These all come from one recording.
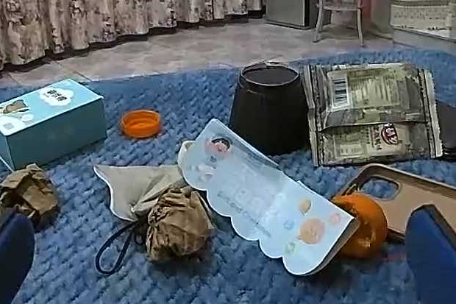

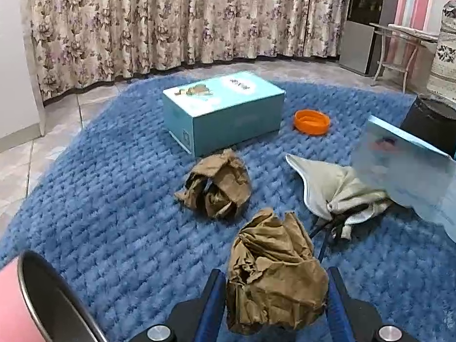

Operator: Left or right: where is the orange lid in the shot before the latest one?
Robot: Left
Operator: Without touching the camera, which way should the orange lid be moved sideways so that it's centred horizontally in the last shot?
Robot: Left
